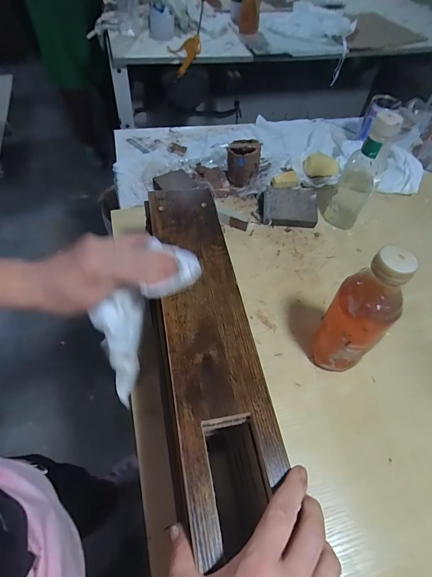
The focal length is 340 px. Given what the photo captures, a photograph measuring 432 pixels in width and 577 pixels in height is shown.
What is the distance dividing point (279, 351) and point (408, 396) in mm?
186

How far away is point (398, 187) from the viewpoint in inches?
27.64

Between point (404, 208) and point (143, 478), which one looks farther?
point (404, 208)

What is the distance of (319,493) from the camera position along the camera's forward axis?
396 millimetres

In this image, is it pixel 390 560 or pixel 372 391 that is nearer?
pixel 390 560

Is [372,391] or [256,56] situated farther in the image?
[256,56]

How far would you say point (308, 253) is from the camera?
60.9 cm

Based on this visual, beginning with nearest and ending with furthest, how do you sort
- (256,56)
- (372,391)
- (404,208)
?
(372,391) < (404,208) < (256,56)

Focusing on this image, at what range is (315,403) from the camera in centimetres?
45.5

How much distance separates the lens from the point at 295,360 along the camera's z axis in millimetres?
491

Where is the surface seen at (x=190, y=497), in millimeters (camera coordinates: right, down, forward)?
(-20, 160, 262)

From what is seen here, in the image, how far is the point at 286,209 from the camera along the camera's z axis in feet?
2.057

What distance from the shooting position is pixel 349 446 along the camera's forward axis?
42.6cm

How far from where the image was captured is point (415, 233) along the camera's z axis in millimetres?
664

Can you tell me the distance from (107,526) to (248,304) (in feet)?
2.821

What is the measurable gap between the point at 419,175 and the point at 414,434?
0.537 m

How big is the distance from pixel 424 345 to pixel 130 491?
0.922 meters

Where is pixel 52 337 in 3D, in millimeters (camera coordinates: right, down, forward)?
(-661, 200, 1376)

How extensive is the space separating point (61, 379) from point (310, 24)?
1.575 meters

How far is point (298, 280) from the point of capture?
0.572 metres

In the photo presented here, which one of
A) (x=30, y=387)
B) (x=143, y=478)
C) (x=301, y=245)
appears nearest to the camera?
(x=143, y=478)

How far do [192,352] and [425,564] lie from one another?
1.123 ft

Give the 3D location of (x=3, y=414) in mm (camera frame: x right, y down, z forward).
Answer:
(-745, 442, 1195)
